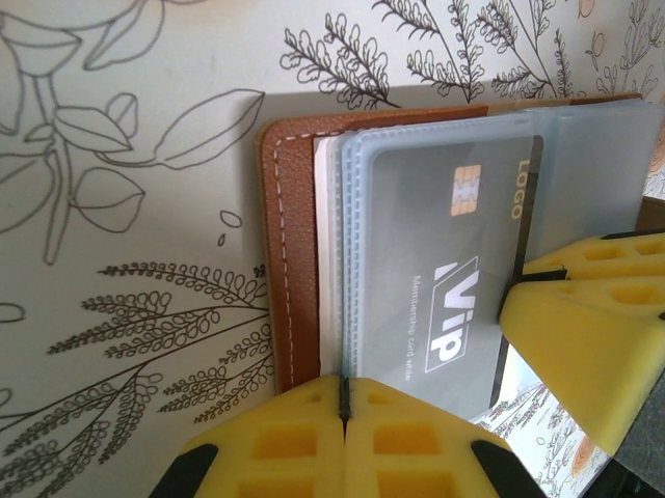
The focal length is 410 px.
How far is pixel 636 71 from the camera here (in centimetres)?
15.2

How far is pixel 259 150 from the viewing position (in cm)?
6.7

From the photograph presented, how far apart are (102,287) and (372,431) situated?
0.049 meters

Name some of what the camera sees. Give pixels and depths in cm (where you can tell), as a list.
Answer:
- brown card holder (292, 260): 7.5 cm
- clear sleeve (358, 260)

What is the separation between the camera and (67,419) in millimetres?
63

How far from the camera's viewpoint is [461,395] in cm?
11.8

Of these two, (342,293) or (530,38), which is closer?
(342,293)

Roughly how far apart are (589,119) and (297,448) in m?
0.118

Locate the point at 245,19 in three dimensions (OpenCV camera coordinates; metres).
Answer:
(-0.014, -0.036, 0.063)

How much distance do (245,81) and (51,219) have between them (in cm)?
3.5

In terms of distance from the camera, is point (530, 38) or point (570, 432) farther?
point (570, 432)

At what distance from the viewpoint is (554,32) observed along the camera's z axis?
113 millimetres

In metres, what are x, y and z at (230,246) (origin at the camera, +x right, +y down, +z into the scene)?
(-0.019, -0.001, 0.072)

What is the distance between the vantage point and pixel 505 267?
111mm

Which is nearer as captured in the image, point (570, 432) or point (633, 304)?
point (633, 304)

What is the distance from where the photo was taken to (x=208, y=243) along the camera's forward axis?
0.228 ft

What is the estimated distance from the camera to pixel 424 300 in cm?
9.5

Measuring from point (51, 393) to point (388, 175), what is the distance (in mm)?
67
